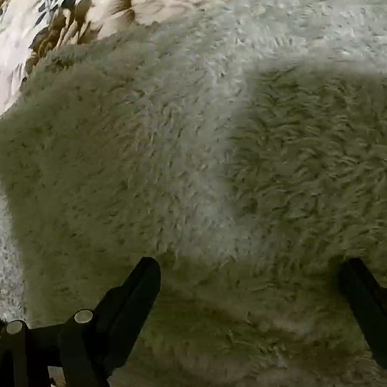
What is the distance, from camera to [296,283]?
112mm

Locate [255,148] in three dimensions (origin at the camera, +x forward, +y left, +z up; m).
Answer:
(0.122, -0.029, 0.021)

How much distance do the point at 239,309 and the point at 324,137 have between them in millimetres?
91

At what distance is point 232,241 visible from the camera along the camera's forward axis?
0.12m

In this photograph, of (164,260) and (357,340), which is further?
(164,260)

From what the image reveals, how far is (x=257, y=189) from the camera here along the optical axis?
0.12 meters

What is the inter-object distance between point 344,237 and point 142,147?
112mm

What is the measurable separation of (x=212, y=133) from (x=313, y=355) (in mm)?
121

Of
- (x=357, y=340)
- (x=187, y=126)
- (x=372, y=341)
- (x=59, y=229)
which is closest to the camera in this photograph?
(x=372, y=341)

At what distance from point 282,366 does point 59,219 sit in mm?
162

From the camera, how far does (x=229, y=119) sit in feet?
0.42

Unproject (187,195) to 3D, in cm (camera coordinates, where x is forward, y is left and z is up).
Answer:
(13.4, 0.3, -0.1)

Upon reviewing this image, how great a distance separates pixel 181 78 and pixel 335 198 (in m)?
0.10

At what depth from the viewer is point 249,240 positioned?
12.2 centimetres

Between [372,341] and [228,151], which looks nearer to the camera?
[372,341]

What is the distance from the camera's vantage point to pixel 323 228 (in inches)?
4.24

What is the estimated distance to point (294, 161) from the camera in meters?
0.11

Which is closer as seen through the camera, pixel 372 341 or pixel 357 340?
pixel 372 341

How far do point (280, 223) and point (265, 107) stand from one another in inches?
2.18

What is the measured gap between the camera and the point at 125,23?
0.21m

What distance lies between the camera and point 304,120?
112 millimetres

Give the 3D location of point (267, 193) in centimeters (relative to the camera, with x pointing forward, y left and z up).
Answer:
(11.9, -3.4, 0.0)

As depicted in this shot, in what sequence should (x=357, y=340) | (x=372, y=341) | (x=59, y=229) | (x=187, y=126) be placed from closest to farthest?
(x=372, y=341), (x=357, y=340), (x=187, y=126), (x=59, y=229)
